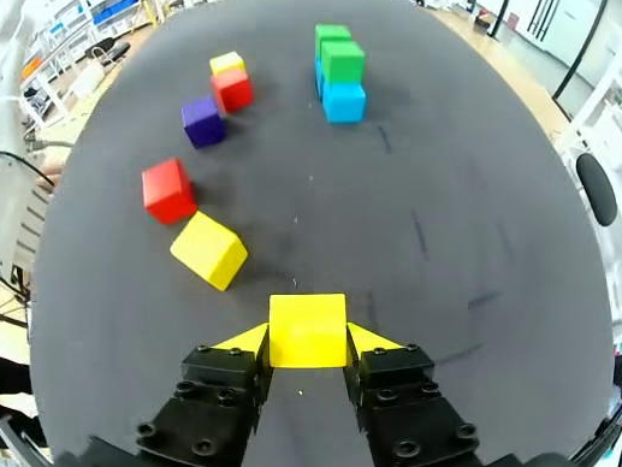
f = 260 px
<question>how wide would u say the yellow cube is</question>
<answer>31 mm</answer>
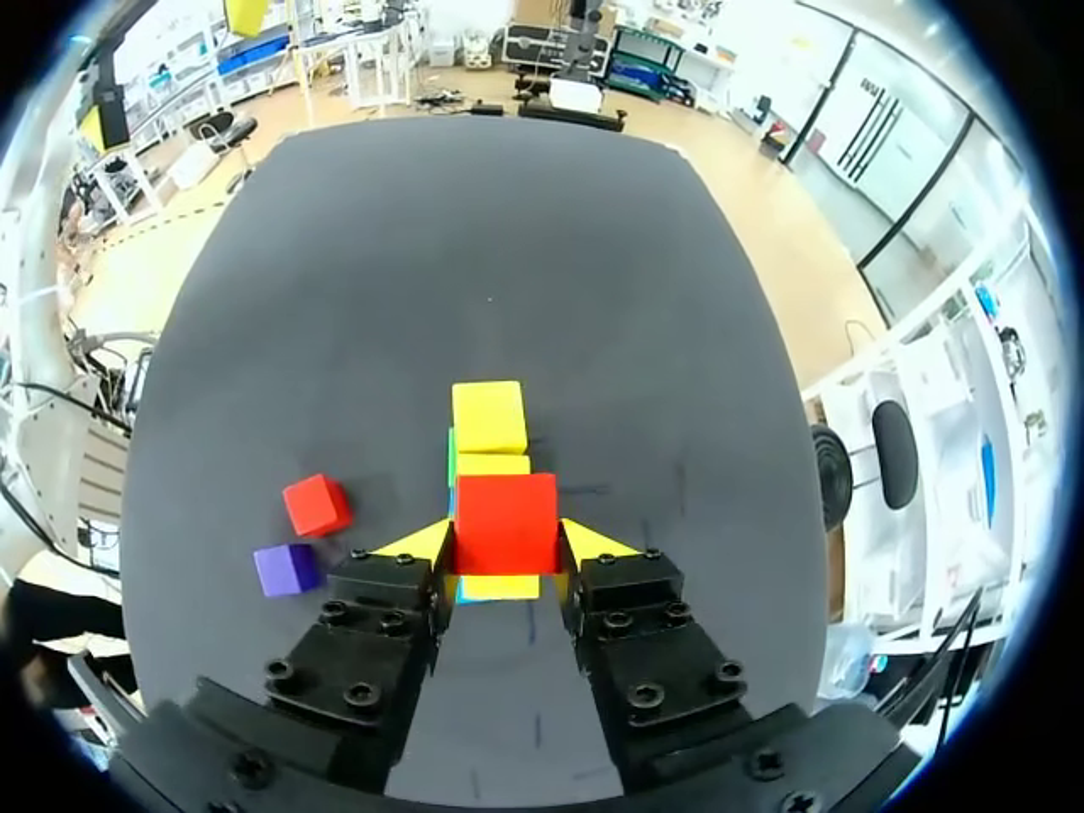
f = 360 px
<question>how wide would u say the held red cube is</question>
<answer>30 mm</answer>
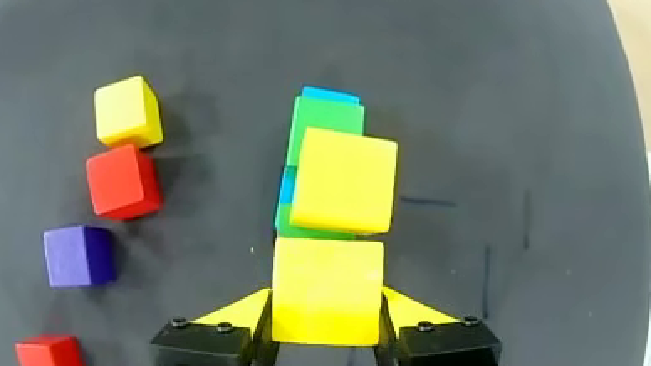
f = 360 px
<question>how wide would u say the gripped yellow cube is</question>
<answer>32 mm</answer>
